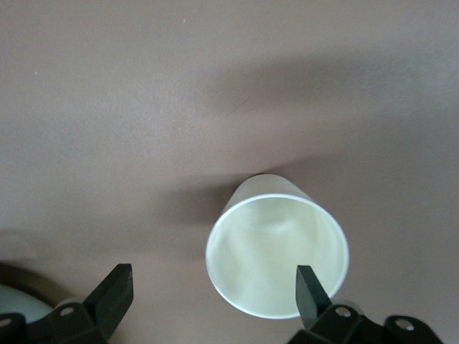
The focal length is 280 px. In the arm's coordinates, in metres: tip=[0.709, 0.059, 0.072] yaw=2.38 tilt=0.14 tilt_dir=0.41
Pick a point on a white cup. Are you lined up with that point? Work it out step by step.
White cup: pixel (271, 229)
Spot straight below the gripper: (214, 280)
Gap right in the image ≈ 0.040 m
Gap up in the image ≈ 0.003 m
Image right, in the arm's axes = (cos(yaw), sin(yaw)) = (cos(2.38), sin(2.38)) = (-0.724, 0.690)
Image up, in the arm's axes = (-sin(yaw), cos(yaw)) = (-0.690, -0.724)
Move = gap right · image right + gap up · image up = 0.040 · (-0.724, 0.690) + 0.003 · (-0.690, -0.724) = (-0.031, 0.025) m
Goal = tip + move = (0.709, 0.059) + (-0.031, 0.025) = (0.678, 0.084) m
Distance to move = √((-0.031)² + 0.025²) = 0.040 m
Lined up (within 0.02 m)? 0.040 ≥ 0.02, so no
